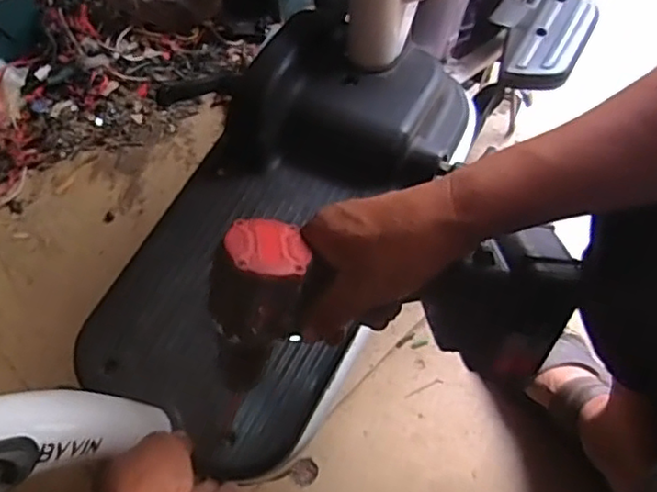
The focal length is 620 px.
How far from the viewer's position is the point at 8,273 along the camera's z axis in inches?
37.69

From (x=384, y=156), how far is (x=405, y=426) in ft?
1.27

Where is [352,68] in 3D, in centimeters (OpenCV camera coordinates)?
(2.4, -17.9, 62.0)

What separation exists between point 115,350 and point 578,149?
42.4 centimetres

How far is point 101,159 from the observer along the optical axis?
3.408ft

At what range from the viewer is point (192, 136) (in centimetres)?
107.1

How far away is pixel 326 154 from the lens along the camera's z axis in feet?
1.97

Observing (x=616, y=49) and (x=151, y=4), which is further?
(x=616, y=49)

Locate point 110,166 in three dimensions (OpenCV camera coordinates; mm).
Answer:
(-365, -133, 1029)

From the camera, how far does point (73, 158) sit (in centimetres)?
104.2

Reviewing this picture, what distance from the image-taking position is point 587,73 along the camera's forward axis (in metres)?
1.38

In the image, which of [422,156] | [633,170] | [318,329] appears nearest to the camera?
[633,170]

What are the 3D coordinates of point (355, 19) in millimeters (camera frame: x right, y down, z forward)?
(28, -235, 639)

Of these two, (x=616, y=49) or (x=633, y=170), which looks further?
(x=616, y=49)

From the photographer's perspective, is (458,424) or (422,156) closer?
(422,156)

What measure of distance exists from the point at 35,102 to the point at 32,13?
0.16 metres

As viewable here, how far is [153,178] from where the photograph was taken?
3.333ft

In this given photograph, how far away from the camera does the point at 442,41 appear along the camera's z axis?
0.73 meters

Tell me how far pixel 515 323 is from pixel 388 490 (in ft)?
1.42

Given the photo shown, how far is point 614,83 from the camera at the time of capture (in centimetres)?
139.3

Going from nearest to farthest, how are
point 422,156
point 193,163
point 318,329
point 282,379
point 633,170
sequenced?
point 633,170
point 318,329
point 282,379
point 422,156
point 193,163

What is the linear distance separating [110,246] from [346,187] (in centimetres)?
51.1

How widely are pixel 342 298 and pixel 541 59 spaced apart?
51.6 centimetres
